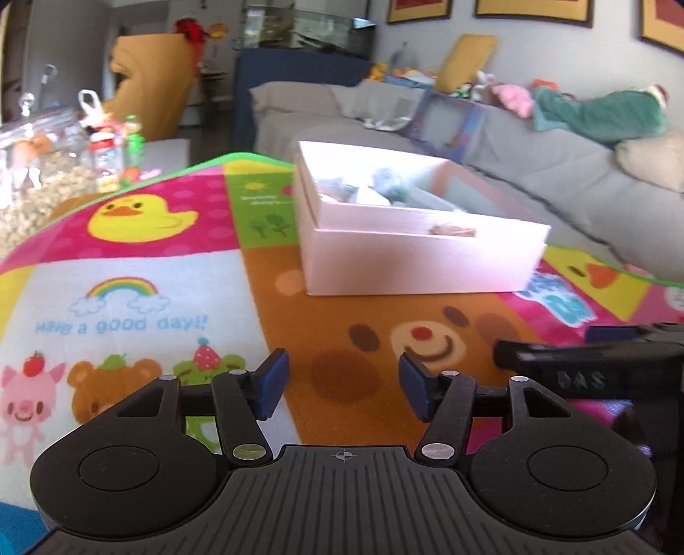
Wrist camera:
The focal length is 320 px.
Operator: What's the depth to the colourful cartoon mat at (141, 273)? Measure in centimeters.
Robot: 20.8 centimeters.
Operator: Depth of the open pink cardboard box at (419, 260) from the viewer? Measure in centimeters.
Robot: 21.7 centimeters.
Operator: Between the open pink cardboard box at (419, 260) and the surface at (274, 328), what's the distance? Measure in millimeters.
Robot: 107 millimeters.
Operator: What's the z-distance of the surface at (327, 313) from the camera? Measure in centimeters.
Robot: 20.8 centimeters.
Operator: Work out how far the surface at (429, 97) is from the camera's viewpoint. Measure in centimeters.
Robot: 127.5 centimeters.
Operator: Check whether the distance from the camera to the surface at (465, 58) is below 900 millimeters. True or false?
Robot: False.
